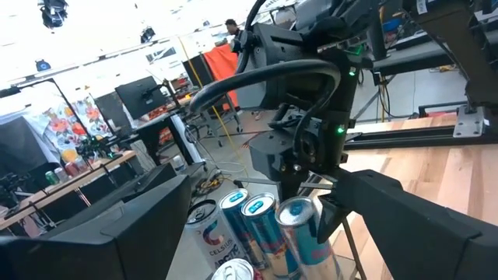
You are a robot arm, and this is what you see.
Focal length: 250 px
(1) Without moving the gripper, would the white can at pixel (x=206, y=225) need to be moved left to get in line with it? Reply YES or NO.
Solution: NO
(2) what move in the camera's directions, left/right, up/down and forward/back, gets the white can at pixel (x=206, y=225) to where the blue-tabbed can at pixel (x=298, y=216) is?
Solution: 0.118 m right, 0.025 m up, 0.042 m back
